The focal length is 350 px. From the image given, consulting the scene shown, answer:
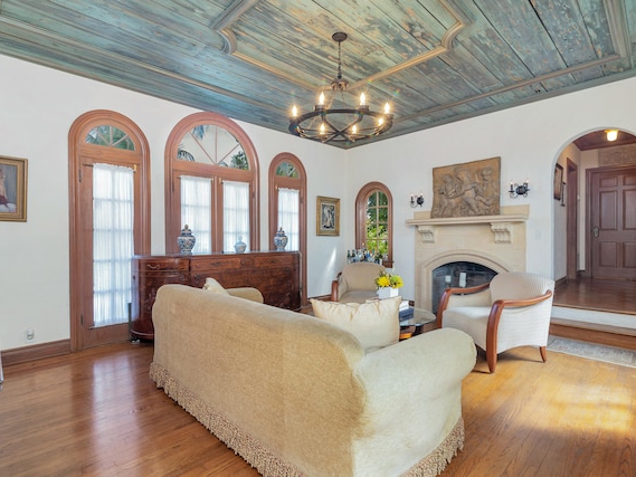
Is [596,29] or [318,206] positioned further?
[318,206]

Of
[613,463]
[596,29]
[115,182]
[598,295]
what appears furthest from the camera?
[598,295]

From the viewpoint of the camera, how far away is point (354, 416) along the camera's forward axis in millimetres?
1399

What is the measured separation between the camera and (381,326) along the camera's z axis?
206 centimetres

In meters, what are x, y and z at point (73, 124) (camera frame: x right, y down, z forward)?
(-2.69, -1.25, 3.72)

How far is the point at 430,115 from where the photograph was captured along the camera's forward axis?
5.30m

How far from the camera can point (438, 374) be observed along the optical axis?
170 centimetres

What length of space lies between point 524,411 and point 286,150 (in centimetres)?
482

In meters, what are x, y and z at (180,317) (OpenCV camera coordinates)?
(-1.01, 0.58, 2.52)

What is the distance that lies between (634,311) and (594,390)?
1.83 m

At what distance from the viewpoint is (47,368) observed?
10.7 ft

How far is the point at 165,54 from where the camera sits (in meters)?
3.43

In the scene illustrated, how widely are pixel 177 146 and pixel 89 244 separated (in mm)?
1632

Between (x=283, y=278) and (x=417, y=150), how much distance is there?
10.4ft

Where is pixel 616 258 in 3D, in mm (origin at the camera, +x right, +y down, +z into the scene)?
(5786, 392, 6926)

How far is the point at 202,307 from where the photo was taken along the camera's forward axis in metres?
2.28

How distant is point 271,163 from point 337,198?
1.66m

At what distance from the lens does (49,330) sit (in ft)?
11.8

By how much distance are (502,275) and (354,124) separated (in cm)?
241

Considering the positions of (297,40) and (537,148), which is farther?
(537,148)

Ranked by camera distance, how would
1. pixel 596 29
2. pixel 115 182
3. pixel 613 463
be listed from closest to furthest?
pixel 613 463 → pixel 596 29 → pixel 115 182

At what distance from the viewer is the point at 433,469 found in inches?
71.0
